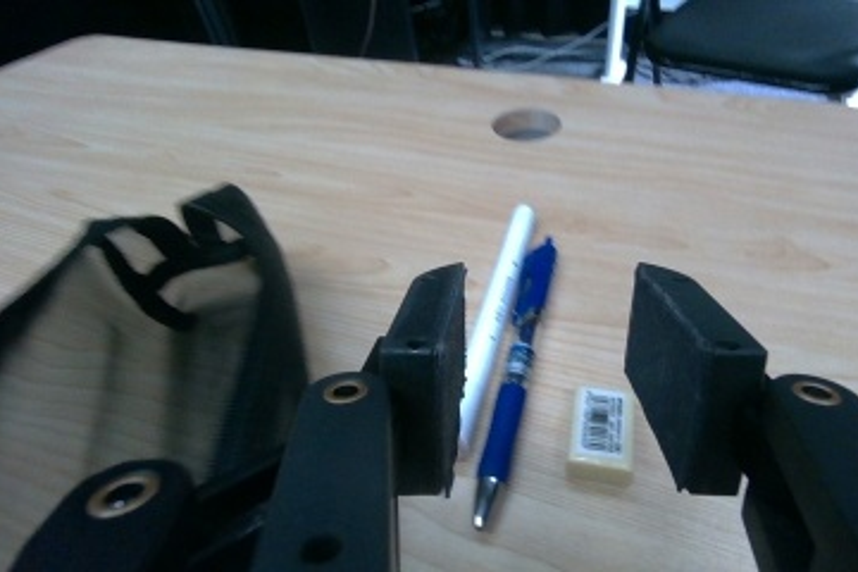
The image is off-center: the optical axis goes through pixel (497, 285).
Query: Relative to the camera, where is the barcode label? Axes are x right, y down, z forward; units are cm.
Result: [3.7, 5.4, 18.1]
